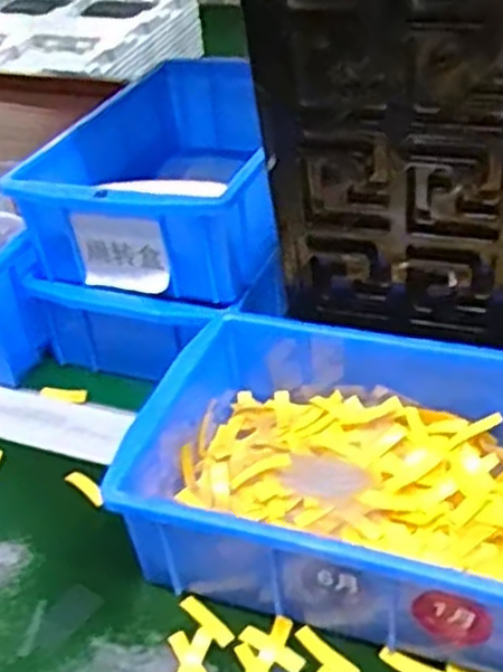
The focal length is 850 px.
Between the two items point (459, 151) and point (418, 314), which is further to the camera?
point (418, 314)

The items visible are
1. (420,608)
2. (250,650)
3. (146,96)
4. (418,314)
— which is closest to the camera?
(420,608)

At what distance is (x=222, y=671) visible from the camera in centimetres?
33.5

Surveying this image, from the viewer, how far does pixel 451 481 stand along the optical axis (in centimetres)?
37.0

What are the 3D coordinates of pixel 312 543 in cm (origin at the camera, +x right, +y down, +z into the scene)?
(2.2, 7.7, 30.9)

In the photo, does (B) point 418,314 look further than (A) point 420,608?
Yes

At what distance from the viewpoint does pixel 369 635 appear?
0.34 m

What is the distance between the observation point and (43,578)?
0.38 metres

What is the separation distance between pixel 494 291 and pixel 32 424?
25.7 centimetres

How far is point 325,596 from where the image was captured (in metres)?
0.35

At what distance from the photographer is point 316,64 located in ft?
1.06

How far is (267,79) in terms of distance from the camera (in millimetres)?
335

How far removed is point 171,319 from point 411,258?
13.5 centimetres

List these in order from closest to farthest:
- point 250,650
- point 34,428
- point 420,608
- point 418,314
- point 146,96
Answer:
point 420,608 → point 250,650 → point 418,314 → point 34,428 → point 146,96

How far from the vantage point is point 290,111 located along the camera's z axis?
346mm

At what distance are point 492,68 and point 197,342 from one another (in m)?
0.18

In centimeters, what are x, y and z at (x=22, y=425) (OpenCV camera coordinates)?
(-12.8, 5.0, 46.9)

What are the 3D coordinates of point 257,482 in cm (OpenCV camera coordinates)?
(0.3, 6.6, 38.0)

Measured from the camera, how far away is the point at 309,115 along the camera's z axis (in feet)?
1.14

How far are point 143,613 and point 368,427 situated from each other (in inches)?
5.24

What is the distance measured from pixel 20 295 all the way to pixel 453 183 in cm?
25.6

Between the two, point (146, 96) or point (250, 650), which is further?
point (146, 96)

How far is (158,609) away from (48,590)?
53 mm
